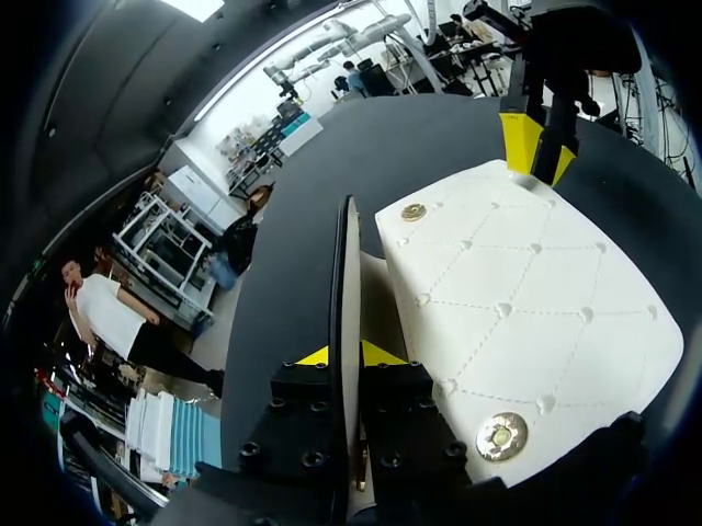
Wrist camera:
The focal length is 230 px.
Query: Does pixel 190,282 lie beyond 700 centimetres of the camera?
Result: no
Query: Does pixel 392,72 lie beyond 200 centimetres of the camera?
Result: yes
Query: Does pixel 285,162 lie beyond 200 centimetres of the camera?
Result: no
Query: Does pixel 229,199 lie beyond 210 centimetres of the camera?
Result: yes
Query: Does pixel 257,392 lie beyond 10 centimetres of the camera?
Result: yes
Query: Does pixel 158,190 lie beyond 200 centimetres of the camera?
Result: yes
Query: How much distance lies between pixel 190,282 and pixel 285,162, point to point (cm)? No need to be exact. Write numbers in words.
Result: two hundred ninety-two centimetres
